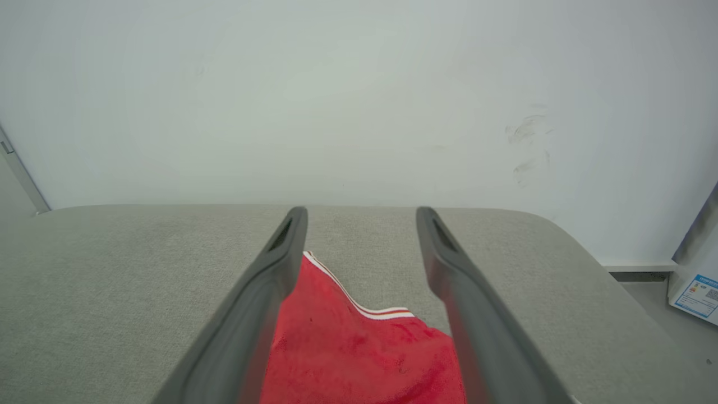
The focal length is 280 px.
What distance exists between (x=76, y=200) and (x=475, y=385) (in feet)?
3.786

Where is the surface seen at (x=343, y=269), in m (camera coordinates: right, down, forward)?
(-0.019, 0.095, 0.367)

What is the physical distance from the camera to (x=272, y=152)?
0.682 metres

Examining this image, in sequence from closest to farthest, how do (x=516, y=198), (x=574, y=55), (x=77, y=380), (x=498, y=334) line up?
(x=498, y=334) → (x=77, y=380) → (x=574, y=55) → (x=516, y=198)

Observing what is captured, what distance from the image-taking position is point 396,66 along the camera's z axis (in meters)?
0.577

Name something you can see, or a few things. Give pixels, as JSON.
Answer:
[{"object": "label", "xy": [698, 291]}, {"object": "red garment", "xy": [359, 353]}]

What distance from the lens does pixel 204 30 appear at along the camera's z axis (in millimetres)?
569

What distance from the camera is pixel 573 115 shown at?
1.965ft

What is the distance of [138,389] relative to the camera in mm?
239

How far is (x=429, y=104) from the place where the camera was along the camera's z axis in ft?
1.997

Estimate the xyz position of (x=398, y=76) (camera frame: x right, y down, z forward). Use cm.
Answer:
(8.7, -26.2, 58.6)

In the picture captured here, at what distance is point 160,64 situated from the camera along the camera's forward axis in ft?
1.983

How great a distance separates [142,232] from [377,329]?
43.8 cm

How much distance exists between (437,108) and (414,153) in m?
0.114

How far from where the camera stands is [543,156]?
646 millimetres

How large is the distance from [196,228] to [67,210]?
38.6 cm

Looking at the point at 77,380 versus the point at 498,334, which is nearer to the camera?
the point at 498,334

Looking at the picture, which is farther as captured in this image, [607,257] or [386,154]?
[607,257]
